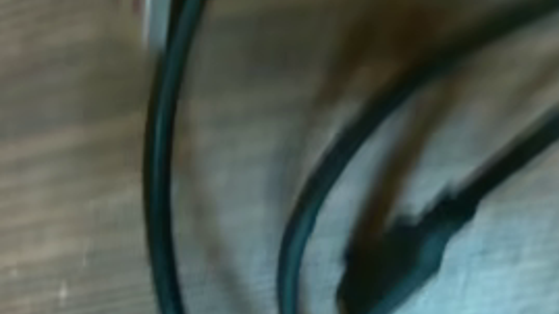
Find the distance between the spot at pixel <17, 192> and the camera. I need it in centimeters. 13.1 cm.
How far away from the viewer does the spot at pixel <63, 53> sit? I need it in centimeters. 12.2 cm.
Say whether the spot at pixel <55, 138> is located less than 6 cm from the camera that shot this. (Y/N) N.
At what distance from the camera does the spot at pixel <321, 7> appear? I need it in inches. 4.5 in.
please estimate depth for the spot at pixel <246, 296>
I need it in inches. 5.3 in.
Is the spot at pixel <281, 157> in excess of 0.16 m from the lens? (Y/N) N.
